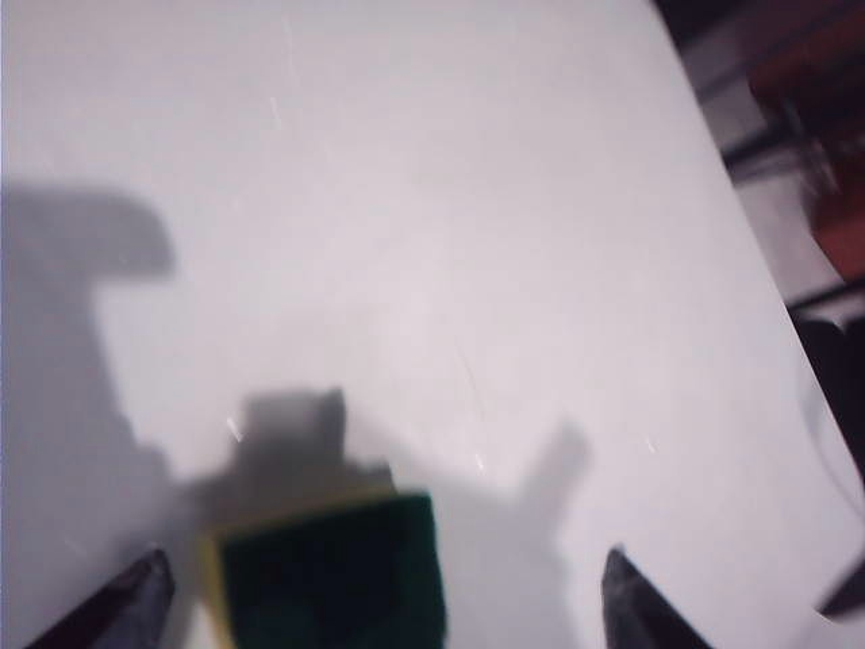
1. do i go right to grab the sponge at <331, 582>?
no
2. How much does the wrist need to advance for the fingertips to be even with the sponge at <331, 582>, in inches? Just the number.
2.1
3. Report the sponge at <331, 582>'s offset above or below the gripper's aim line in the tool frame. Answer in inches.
2.7 down
